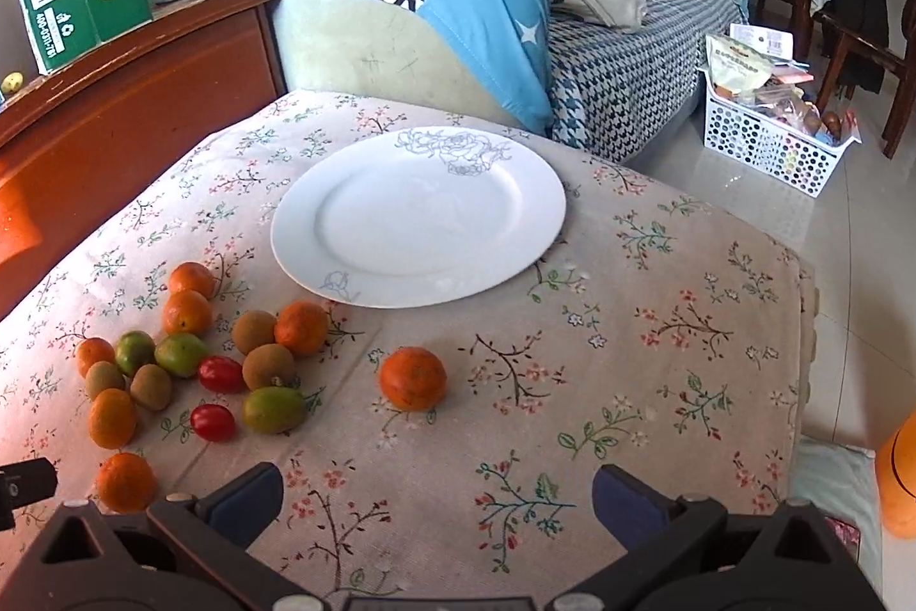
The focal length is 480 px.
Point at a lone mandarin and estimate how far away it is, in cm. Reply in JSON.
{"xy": [412, 377], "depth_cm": 21.9}
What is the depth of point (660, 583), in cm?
6.2
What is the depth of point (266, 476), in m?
0.114
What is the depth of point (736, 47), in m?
0.752
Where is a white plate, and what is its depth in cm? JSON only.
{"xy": [534, 208], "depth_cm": 30.3}
